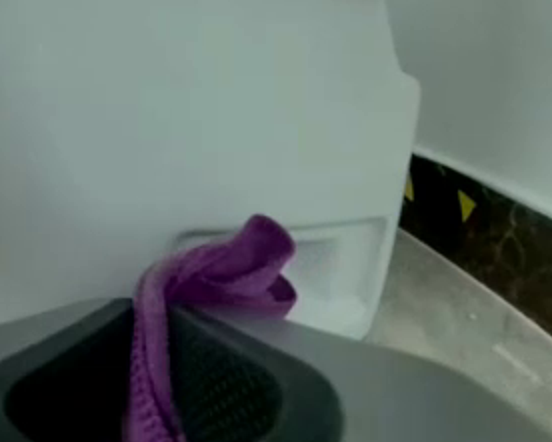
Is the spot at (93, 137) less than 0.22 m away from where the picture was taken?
yes
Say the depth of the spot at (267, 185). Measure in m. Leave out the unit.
0.169
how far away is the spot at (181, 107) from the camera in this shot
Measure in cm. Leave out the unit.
13.3
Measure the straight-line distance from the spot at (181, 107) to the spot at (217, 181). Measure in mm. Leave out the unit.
42
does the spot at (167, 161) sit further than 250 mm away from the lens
no
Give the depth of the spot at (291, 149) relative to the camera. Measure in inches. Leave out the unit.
6.7
